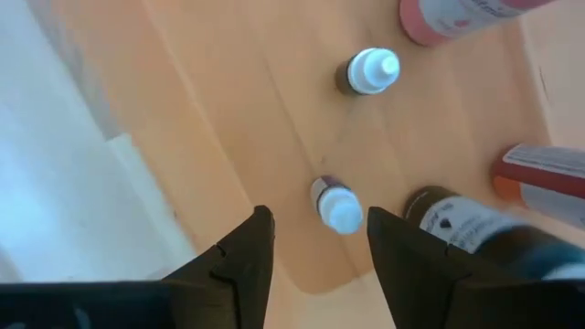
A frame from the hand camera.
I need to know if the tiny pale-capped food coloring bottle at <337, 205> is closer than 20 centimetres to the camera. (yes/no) Yes.
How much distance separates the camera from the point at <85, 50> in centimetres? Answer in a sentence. The point at <85, 50> has a depth from the camera of 14.0 centimetres.
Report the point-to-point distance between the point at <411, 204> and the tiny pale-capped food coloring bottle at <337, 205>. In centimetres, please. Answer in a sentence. The tiny pale-capped food coloring bottle at <337, 205> lies at a distance from the point at <411, 204> of about 6.1 centimetres.
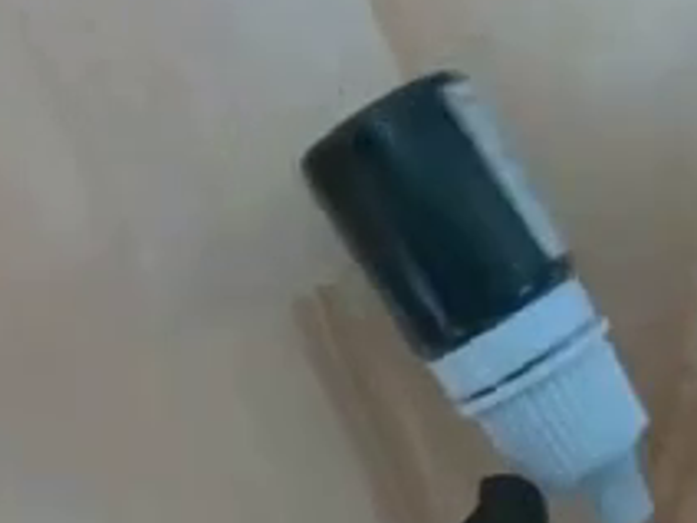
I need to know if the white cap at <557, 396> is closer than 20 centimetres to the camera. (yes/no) Yes.
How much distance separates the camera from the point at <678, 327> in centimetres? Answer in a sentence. The point at <678, 327> has a depth from the camera of 11.3 centimetres.
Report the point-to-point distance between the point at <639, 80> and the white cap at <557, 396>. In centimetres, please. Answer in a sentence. The white cap at <557, 396> lies at a distance from the point at <639, 80> of about 3.8 centimetres.
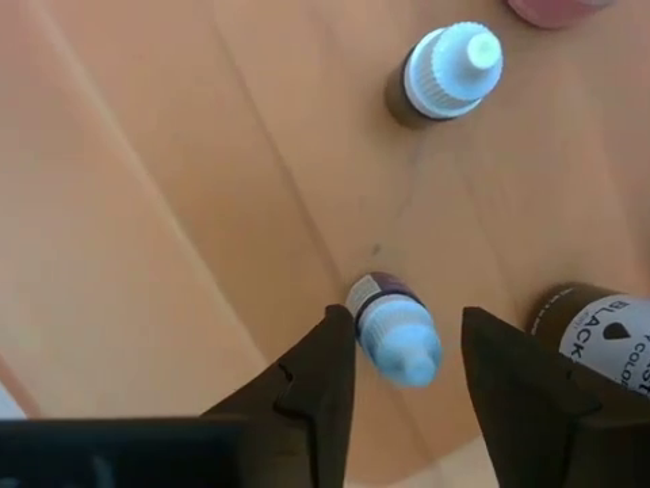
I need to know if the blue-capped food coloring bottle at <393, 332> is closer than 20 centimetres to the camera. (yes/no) Yes.
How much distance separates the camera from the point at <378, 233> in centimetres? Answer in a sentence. The point at <378, 233> has a depth from the camera of 12.8 centimetres.
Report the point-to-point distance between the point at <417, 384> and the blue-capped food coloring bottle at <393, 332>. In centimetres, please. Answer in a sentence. The blue-capped food coloring bottle at <393, 332> lies at a distance from the point at <417, 384> of about 1.1 centimetres.
